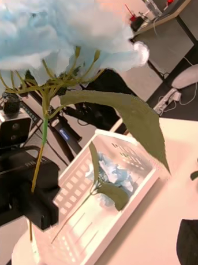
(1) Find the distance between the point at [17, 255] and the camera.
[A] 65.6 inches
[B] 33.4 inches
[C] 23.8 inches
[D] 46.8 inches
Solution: B
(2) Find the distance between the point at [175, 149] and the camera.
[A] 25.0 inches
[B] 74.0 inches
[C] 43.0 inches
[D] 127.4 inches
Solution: A
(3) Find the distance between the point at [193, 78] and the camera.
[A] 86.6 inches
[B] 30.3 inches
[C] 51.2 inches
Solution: A
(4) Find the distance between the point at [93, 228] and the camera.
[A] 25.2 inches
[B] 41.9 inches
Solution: A
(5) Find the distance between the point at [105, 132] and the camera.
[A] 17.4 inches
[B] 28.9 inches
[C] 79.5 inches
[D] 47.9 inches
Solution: B
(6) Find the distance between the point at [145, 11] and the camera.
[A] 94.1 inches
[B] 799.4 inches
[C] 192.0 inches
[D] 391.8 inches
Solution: A
